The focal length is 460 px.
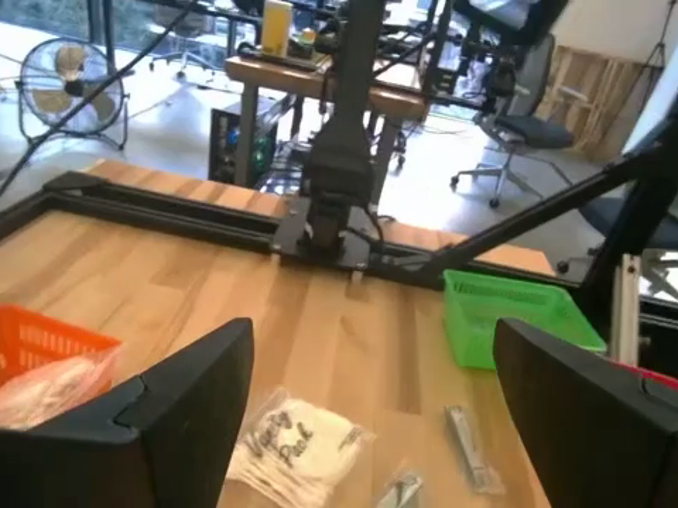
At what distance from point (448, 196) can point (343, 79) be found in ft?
9.457

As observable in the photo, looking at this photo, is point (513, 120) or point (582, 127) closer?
point (513, 120)

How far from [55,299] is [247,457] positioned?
0.896 feet

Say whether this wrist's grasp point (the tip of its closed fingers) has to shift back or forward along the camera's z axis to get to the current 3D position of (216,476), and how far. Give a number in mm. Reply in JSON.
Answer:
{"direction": "back", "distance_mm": 28}

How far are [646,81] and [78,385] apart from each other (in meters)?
5.040

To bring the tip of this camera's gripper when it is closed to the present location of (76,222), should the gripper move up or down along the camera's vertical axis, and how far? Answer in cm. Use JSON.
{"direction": "up", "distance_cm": 6.2}

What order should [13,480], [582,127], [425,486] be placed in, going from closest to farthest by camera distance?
[13,480], [425,486], [582,127]

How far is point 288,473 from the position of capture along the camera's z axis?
33.1 cm

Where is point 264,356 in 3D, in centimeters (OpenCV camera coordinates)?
(-7.3, 10.0, 44.8)

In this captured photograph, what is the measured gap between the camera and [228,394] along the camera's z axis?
85 millimetres

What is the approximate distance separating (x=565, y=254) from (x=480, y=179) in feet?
3.831

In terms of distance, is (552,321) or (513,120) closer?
(552,321)

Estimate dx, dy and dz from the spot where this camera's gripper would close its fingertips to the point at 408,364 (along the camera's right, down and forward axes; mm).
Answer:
(62, 95, 366)

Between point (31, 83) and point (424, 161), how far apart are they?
2841 millimetres

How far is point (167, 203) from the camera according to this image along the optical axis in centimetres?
64.7

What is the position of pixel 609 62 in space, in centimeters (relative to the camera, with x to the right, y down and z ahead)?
(243.9, -172.6, 408.9)

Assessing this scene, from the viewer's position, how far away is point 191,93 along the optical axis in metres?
4.098

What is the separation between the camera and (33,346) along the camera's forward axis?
0.368 m

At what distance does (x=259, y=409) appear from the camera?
0.385 metres

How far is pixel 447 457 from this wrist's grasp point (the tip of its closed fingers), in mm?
323

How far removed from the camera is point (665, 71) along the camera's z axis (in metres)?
3.936

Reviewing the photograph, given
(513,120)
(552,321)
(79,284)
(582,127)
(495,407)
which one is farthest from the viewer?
(582,127)

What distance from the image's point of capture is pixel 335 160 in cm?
53.3

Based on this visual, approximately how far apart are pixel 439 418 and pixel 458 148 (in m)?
4.055

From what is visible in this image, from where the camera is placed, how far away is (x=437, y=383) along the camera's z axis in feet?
1.503

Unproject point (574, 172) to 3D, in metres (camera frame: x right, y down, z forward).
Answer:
(2.147, -0.742, 4.150)

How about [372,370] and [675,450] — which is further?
[372,370]
